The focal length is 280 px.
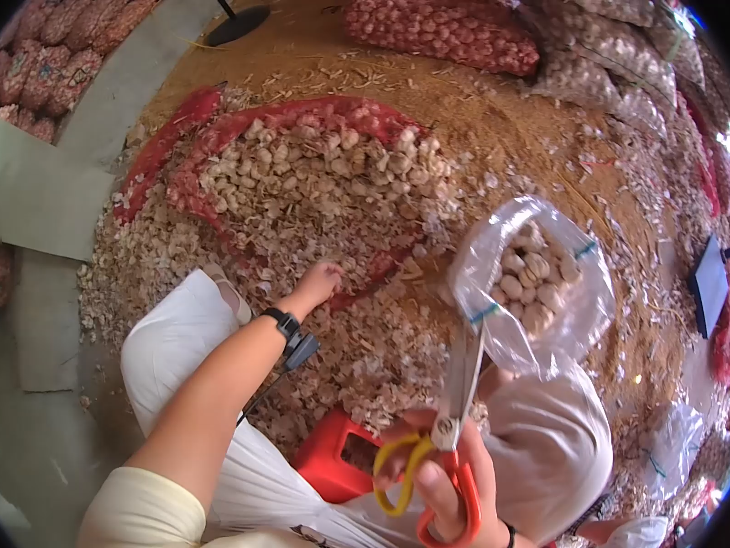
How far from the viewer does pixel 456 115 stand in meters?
0.766

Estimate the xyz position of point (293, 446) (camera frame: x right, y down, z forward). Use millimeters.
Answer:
(-191, 467, 642)

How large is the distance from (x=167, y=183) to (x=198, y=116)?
29.3 centimetres

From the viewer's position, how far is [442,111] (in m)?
0.781

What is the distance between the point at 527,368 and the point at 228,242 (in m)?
0.838

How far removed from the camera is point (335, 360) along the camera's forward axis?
0.718 metres

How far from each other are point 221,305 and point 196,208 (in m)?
0.365

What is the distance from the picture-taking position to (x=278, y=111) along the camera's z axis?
69.2cm

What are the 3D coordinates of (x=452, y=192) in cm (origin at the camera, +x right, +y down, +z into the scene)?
(23.7, -22.1, 71.6)

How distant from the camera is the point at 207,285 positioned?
55.1cm

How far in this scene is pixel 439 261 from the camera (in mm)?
694

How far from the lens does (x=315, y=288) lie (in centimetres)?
46.7

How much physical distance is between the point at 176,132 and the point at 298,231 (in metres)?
0.784

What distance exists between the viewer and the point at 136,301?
2.649ft

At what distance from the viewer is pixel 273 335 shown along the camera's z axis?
38.4 centimetres

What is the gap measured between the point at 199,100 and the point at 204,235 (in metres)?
0.607

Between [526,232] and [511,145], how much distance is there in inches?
17.55

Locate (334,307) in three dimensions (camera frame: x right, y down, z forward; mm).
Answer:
(-79, 88, 732)
